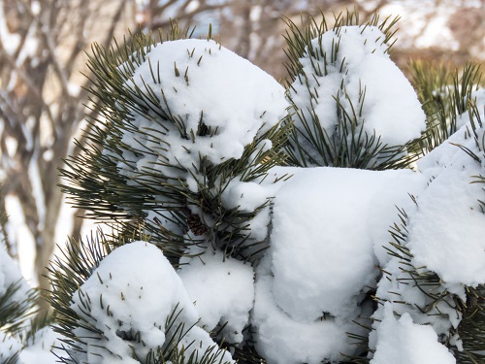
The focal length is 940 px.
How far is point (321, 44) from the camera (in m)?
1.09
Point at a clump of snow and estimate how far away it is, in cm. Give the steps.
Pixel: (200, 107)
Edges: (122, 140), (272, 78)
Size in the image = √((272 − 122)² + (140 − 78)²) = 162 px
Actual size ≈ 16.0 cm
Depth = focal length × actual size / size in the image = 940 × 16.0 / 162 = 92.8 cm
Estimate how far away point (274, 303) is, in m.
0.97
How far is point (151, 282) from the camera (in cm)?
83.5
